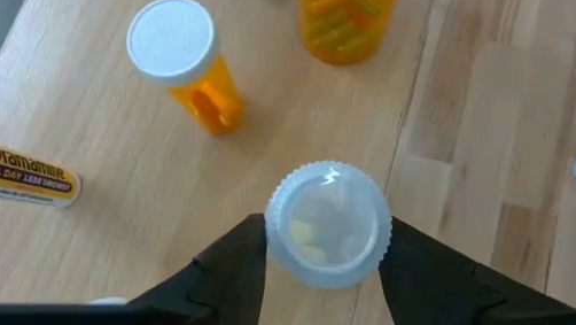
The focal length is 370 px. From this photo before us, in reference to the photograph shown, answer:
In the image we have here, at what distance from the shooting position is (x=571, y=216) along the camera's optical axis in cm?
28.6

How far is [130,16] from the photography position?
18.1 centimetres

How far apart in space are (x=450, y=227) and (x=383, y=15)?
0.207m

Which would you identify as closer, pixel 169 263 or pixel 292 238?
pixel 292 238

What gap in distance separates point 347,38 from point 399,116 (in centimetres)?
4.1

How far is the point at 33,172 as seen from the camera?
140mm

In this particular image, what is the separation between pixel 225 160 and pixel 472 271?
114 millimetres

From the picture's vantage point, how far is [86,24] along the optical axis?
184 millimetres

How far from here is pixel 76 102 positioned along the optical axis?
17.4cm

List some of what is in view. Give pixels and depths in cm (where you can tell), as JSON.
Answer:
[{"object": "smooth wooden shelf", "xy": [75, 109], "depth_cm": 17.3}, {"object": "round clear vial", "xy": [328, 225]}]

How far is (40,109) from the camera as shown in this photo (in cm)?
17.5

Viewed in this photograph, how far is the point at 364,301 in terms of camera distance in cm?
28.5

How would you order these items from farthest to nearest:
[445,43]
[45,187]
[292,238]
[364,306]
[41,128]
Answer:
[445,43] → [364,306] → [41,128] → [45,187] → [292,238]

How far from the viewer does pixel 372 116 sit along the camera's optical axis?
163 millimetres

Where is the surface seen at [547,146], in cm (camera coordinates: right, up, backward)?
(21.3, 1.3, -29.9)

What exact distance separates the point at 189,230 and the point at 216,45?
0.080 m

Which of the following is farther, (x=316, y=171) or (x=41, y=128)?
(x=41, y=128)

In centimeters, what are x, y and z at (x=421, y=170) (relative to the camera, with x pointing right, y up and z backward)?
(11.0, -0.7, -30.3)
